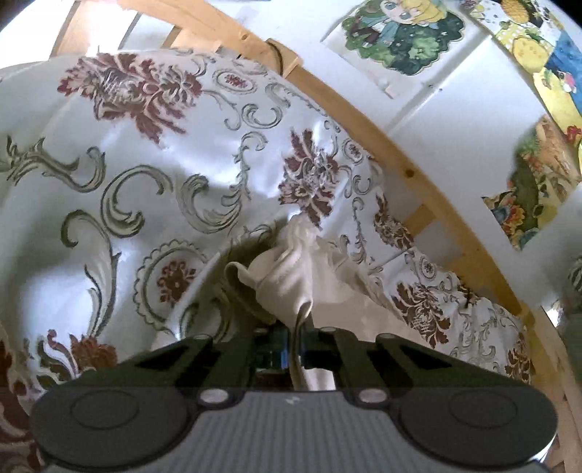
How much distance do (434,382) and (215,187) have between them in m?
0.254

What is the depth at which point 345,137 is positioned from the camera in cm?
54.2

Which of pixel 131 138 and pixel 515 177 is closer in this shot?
pixel 131 138

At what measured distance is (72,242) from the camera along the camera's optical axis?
0.386ft

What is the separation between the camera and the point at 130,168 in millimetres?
171

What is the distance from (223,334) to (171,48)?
1.272 feet

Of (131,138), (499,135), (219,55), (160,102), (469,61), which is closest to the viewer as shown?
(131,138)

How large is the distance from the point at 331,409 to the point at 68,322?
14.7cm

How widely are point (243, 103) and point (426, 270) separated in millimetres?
532

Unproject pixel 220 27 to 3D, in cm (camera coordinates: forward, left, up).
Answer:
(33.8, 12.8, 39.5)

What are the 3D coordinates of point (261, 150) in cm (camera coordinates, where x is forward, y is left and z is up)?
(33.9, 4.3, 13.5)

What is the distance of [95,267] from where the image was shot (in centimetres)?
13.5

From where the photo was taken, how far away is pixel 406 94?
0.573m

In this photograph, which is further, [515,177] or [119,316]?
[515,177]

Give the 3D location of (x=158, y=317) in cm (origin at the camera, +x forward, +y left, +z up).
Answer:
(17.1, 9.7, -4.6)

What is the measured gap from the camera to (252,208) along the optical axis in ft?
1.021

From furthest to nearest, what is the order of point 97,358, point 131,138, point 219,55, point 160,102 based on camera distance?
point 219,55, point 160,102, point 131,138, point 97,358

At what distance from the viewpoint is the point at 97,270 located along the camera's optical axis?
0.136 metres

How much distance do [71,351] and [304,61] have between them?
0.774 metres

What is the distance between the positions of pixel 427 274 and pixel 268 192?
1.466ft

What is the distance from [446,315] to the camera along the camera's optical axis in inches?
19.21

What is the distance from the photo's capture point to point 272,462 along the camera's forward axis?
0.126ft
